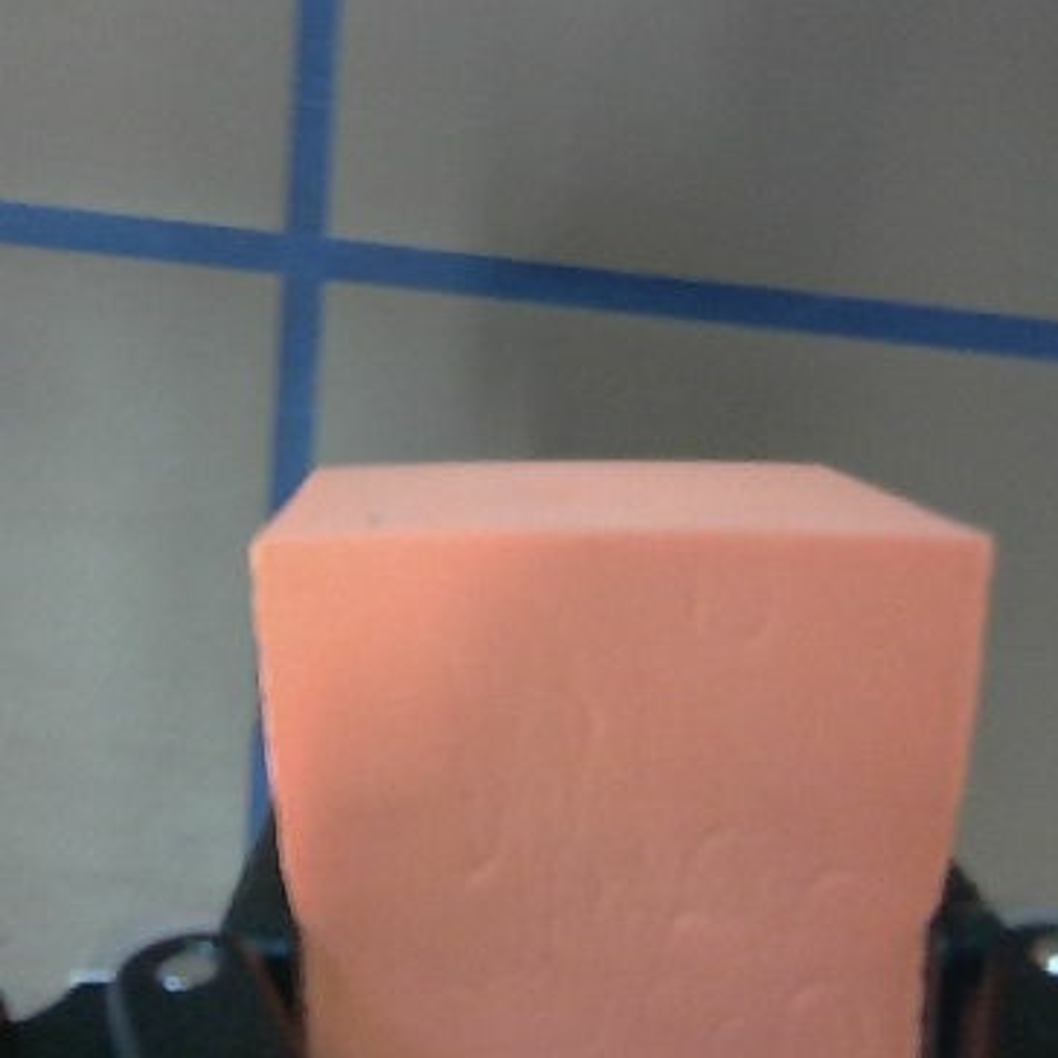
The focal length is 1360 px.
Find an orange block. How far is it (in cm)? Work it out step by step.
Position in the image: (617, 725)
Opposite edges: (280, 829), (951, 829)
Size in the image = 951 − 280 = 671 px
Real size ≈ 5.9 cm
Depth = focal length × real size ÷ size in the image = 1360 × 5.9 ÷ 671 = 12.0 cm
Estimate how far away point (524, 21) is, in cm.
30.7
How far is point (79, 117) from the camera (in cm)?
31.0
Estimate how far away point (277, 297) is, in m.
0.318
